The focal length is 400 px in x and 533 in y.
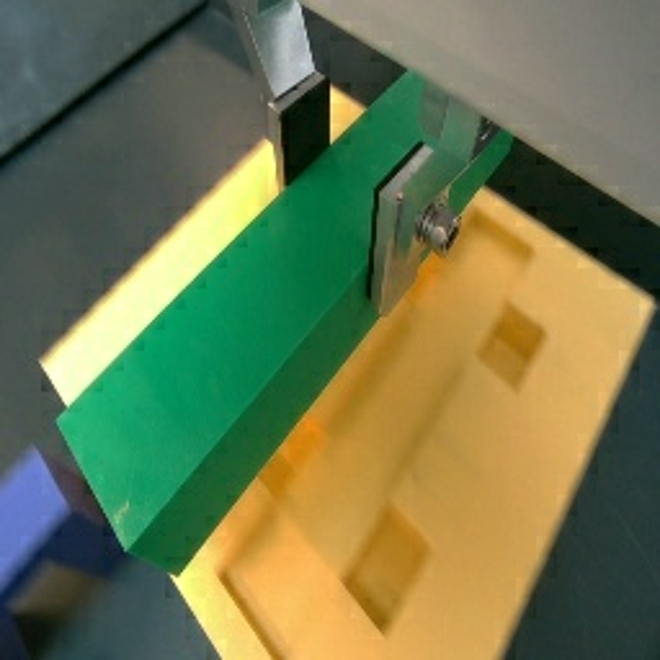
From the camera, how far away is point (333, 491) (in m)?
0.185

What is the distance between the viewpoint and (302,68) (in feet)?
0.437

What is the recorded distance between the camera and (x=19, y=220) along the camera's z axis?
33.2 centimetres

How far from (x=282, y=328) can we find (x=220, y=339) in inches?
0.71

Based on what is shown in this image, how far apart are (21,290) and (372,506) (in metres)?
0.291

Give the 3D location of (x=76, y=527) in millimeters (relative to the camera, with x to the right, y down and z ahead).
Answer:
(-111, 67, 179)

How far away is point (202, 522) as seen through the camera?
0.110m

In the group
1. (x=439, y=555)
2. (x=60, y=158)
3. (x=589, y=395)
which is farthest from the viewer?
(x=60, y=158)

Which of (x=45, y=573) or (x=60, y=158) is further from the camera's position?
(x=60, y=158)

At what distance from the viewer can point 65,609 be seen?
8.42 inches

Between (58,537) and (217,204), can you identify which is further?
(217,204)

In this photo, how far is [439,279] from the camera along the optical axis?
22.9 cm

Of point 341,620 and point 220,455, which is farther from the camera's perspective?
point 341,620

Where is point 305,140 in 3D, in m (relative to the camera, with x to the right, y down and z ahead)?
(-0.006, -0.050, 0.140)

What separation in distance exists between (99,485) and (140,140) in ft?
1.075

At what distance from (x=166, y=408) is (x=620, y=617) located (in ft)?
0.754

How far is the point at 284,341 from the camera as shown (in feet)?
0.379

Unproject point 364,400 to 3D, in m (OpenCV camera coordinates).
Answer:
(0.021, 0.027, 0.202)

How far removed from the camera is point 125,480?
0.327 ft

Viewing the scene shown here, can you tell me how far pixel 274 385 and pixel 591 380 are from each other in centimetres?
16.2

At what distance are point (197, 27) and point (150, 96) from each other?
0.093m

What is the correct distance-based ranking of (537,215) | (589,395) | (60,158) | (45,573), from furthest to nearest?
(60,158), (537,215), (45,573), (589,395)

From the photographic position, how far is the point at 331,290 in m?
0.123
